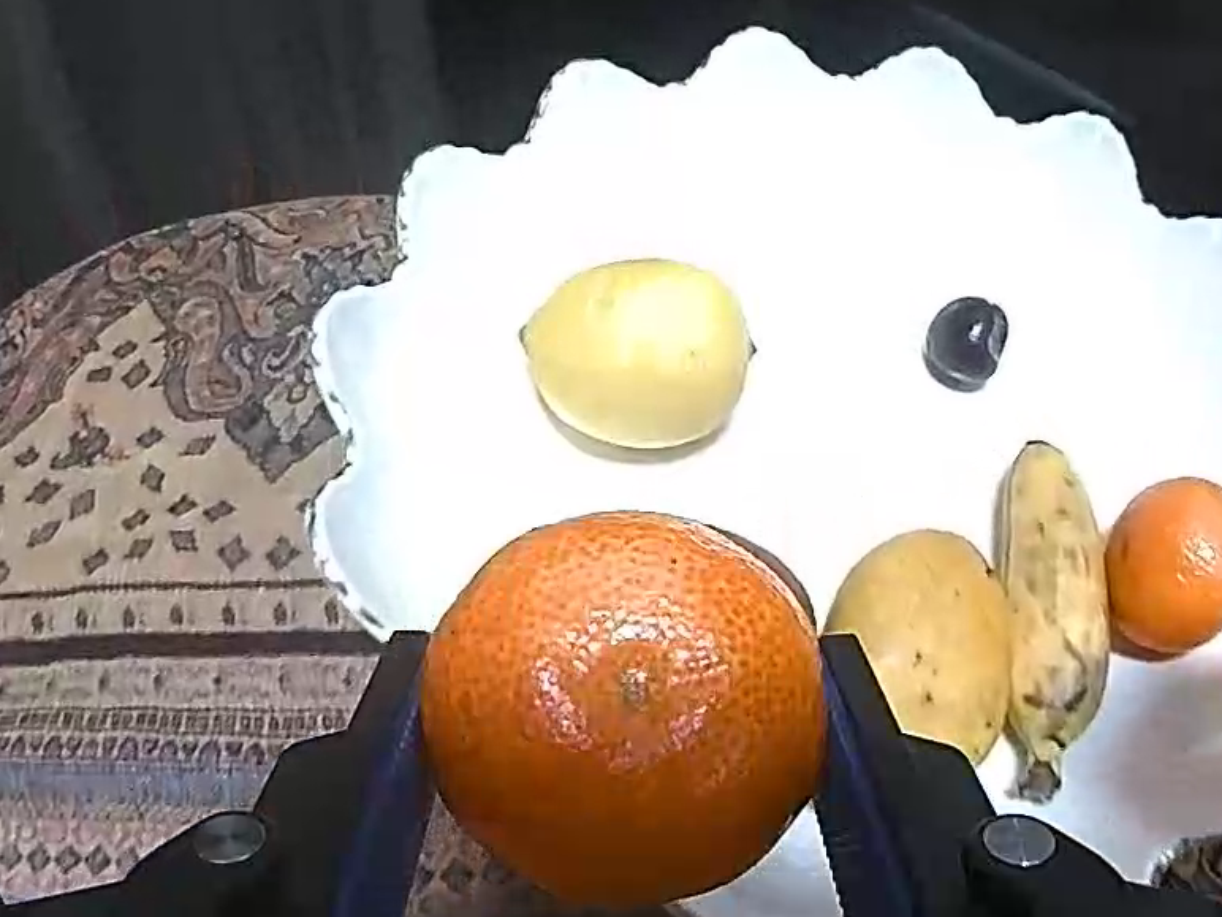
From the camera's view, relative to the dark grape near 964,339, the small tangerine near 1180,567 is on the right.
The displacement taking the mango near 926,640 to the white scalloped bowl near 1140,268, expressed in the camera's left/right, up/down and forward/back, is 10.1 centimetres right, 10.0 centimetres up and 7.3 centimetres forward.
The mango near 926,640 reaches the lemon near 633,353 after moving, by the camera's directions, 6.8 centimetres left, 6.8 centimetres up and 4.2 centimetres forward.
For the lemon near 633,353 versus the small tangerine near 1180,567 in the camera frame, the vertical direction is up.
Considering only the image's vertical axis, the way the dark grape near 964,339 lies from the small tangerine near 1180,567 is up.
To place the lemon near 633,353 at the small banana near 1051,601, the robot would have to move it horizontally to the right in the image.
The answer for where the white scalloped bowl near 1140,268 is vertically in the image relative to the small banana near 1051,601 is up.
